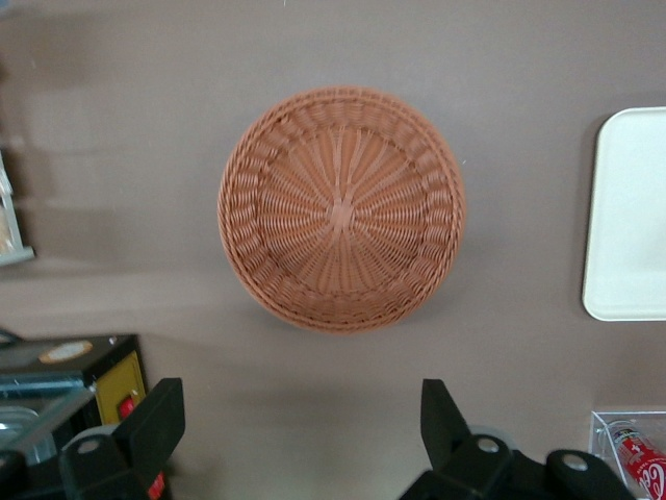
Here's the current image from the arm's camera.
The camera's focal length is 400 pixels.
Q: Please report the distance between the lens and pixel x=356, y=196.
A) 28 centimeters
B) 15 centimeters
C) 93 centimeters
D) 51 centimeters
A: D)
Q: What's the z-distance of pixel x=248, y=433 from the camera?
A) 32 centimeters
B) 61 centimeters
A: B)
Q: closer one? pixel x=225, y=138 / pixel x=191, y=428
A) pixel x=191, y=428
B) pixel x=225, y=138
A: B)
